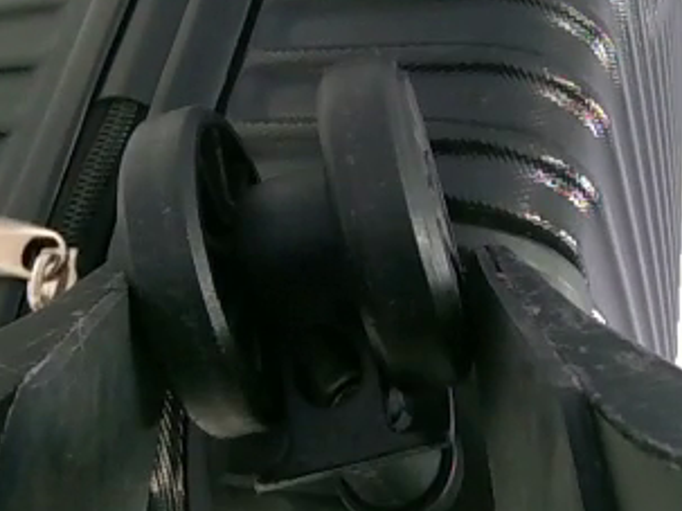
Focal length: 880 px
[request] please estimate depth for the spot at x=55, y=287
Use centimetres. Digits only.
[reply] 18.6
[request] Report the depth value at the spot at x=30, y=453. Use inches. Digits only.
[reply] 3.4
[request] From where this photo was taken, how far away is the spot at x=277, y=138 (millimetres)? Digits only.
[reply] 179
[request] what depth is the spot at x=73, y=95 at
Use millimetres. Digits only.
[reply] 207
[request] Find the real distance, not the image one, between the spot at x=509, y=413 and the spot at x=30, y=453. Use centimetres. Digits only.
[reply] 5.8
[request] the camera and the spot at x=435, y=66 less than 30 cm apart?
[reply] yes
